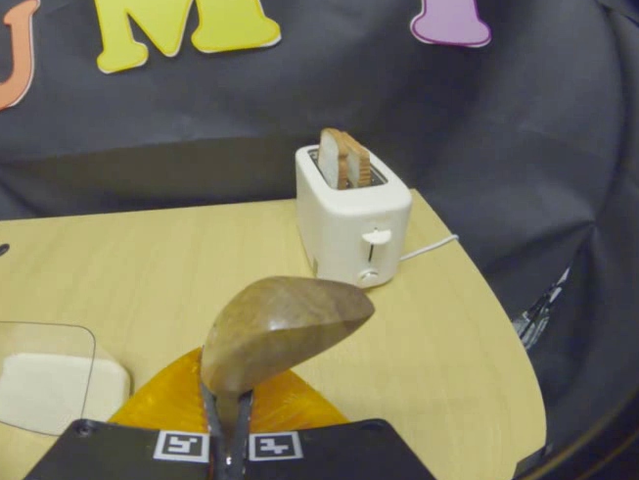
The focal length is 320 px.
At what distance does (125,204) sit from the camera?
61.9 cm

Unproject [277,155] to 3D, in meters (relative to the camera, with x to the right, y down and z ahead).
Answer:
(-0.069, -0.171, 0.551)

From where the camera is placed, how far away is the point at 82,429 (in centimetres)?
5.4

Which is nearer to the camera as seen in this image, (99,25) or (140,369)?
(140,369)

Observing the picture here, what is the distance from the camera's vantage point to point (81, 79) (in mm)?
419

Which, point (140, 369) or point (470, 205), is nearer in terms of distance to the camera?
point (140, 369)

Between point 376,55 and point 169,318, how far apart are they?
53.7 centimetres

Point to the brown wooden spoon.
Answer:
(278, 325)

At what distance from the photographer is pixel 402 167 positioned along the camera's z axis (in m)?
0.585

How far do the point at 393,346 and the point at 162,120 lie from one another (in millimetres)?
548

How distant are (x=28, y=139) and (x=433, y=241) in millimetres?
885

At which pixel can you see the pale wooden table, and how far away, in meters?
(151, 262), 0.487 meters

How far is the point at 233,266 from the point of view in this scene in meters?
0.483

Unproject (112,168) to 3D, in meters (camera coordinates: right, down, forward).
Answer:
(-0.419, -0.172, 0.549)

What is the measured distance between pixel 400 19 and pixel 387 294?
18.11 inches

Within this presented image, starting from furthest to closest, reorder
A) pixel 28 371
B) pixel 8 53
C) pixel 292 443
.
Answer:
pixel 8 53, pixel 28 371, pixel 292 443

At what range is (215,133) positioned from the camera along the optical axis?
51.3 cm

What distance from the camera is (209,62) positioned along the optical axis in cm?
42.6

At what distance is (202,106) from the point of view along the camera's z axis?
0.478 m
